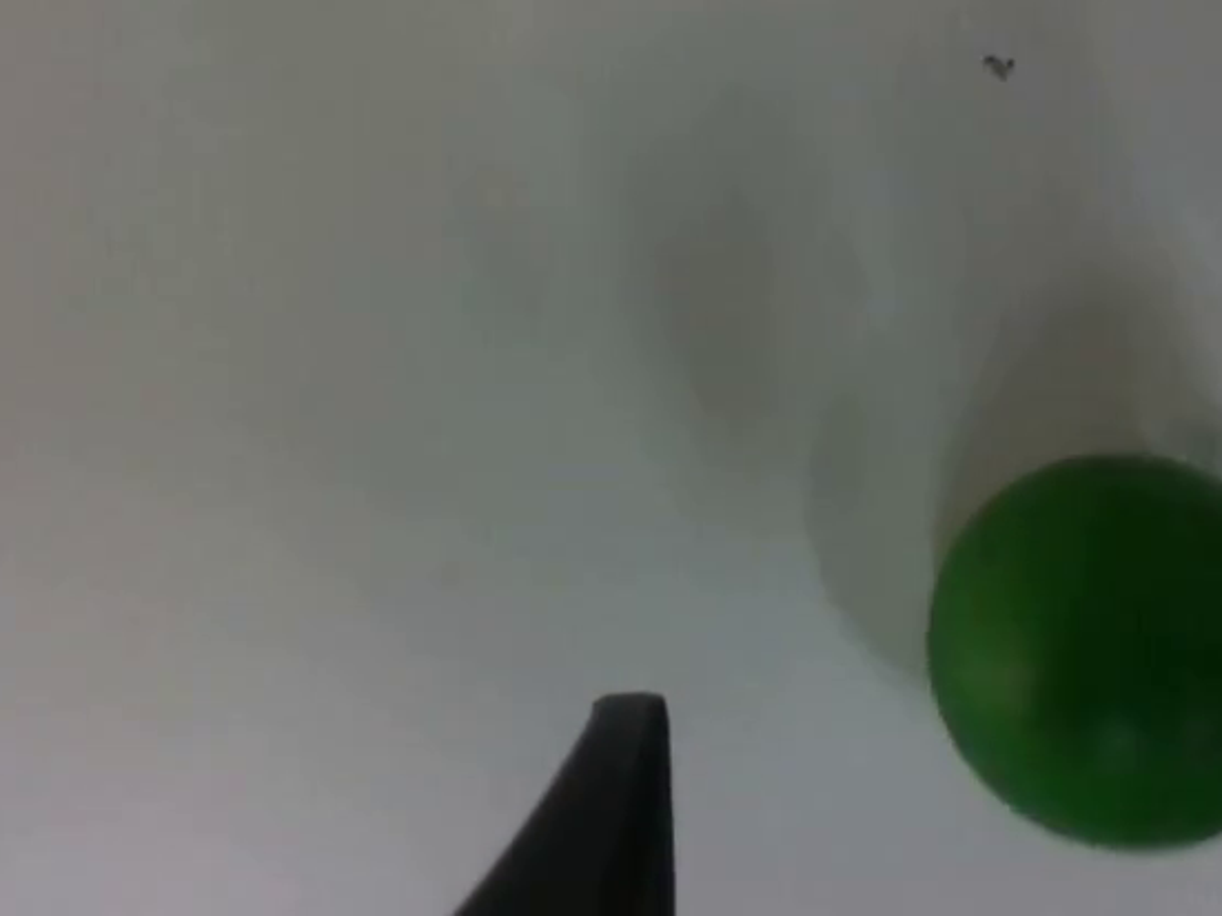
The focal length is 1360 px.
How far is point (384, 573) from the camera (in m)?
0.167
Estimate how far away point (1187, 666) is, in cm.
14.0
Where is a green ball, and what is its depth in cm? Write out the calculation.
Pixel: (1129, 639)
Endpoints: (1131, 458), (1131, 846)
Size in the image = 846 − 458 = 388 px
Real size ≈ 4.2 cm
Distance = focal length × real size / size in the image = 1360 × 4.2 / 388 = 14.7 cm
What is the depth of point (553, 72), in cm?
16.4
